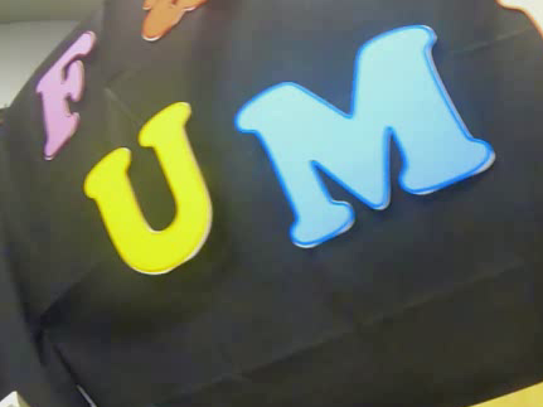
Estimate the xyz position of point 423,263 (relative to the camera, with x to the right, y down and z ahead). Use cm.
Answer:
(23.5, 10.6, 59.0)

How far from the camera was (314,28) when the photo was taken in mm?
678

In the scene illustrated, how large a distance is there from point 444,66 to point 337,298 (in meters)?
0.462

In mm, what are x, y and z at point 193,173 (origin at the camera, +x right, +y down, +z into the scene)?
(-153, -67, 765)

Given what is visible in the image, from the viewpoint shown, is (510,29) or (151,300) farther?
(151,300)

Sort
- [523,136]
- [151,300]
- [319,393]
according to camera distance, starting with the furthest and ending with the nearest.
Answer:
[151,300] → [319,393] → [523,136]

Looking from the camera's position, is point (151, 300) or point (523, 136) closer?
point (523, 136)

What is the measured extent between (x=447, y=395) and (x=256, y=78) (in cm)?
72.3

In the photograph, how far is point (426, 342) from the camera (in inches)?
23.32

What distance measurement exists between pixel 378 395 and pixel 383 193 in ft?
1.321

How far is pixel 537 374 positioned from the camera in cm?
50.5

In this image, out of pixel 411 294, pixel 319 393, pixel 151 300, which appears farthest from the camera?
pixel 151 300

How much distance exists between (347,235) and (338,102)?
0.806 feet

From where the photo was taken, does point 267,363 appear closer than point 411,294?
No

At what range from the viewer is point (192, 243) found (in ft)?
2.520

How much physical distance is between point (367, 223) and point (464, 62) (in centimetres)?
33.2

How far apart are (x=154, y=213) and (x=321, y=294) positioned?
0.389m

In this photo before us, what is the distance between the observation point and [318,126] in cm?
66.5

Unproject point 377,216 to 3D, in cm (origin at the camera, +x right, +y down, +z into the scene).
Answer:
(16.6, 2.3, 62.1)

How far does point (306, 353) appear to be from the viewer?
0.687 metres

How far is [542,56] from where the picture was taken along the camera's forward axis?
0.505 metres

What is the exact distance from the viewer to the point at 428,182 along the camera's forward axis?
586 millimetres

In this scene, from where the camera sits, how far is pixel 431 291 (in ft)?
1.920
